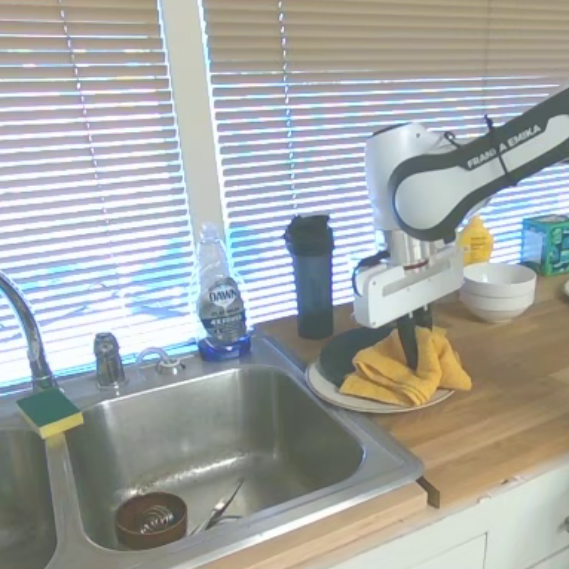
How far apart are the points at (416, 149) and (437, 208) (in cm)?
13.8
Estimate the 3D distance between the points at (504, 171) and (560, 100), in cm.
8.6
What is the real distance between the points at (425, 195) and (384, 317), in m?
0.211
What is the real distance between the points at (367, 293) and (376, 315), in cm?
3.6
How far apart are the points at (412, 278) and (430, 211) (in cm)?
18.8
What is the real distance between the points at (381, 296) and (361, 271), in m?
0.045
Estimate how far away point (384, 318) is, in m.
0.835
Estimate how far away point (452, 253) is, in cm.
89.0
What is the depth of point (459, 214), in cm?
67.5
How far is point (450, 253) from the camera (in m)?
0.888
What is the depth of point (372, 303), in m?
0.814
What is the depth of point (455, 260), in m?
0.900
